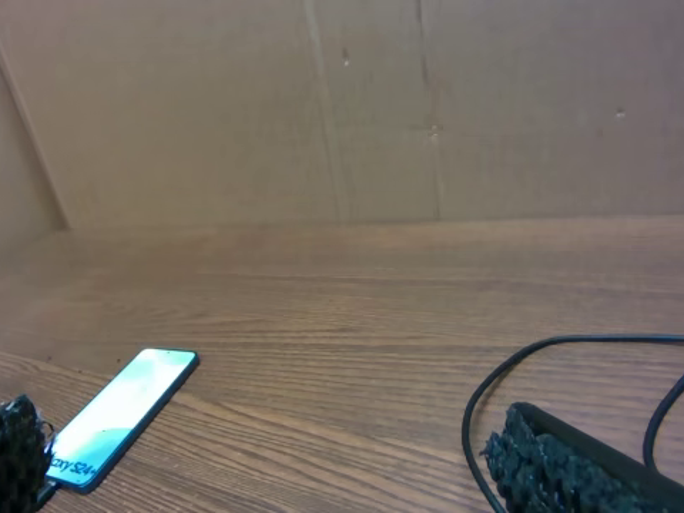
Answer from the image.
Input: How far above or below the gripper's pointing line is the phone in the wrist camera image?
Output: 226 mm down
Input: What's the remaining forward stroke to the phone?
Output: 217 mm
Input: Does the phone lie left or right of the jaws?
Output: left
